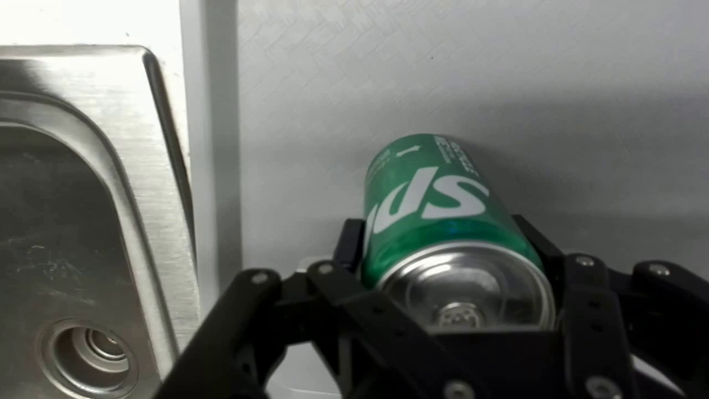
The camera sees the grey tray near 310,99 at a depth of 0.203 m.
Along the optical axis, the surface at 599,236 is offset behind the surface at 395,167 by 0.048 m.
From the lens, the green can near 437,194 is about 0.141 m away.
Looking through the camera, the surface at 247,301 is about 0.108 m away.
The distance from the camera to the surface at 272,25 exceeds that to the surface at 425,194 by 0.049 m.
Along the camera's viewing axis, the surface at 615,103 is 0.195 m out.
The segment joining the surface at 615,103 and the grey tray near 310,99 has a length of 0.148 m.
